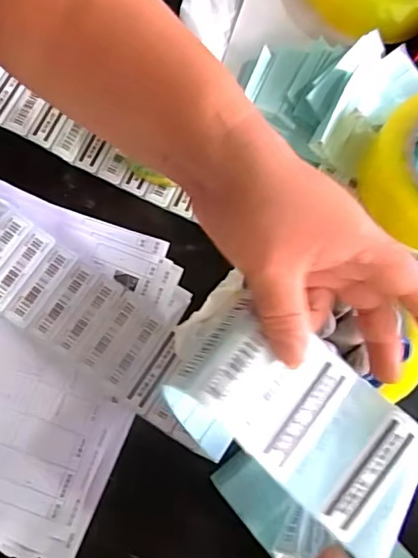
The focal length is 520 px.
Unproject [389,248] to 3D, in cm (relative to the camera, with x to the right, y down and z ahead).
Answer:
(8.4, -1.5, 26.8)

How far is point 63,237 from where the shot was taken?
0.395 m

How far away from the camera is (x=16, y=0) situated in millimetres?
265

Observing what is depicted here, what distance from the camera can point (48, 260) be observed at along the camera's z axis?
389mm

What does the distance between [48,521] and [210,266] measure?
22.2 centimetres

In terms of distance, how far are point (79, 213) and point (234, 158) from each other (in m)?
0.198

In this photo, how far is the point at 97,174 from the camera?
42.3 centimetres

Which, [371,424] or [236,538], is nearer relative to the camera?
[371,424]

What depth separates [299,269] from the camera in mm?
253

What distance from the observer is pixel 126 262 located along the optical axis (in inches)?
15.80

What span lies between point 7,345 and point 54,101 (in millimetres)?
179

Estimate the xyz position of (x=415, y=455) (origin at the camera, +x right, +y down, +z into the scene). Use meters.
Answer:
(0.103, 0.091, 0.292)

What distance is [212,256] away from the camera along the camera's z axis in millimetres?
422

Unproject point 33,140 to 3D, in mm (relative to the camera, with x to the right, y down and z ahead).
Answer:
(-146, -115, 410)

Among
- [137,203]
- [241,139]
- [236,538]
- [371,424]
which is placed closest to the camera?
[241,139]

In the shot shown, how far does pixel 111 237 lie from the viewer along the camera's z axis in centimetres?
40.5

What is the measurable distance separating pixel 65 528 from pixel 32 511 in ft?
0.084

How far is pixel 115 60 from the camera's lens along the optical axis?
26.0cm

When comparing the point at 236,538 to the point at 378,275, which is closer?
the point at 378,275

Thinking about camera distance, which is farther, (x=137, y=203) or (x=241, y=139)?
(x=137, y=203)

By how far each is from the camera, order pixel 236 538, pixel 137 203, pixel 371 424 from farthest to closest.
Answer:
pixel 137 203 > pixel 236 538 > pixel 371 424

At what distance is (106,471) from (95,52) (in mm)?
282

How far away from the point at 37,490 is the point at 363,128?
37.1cm
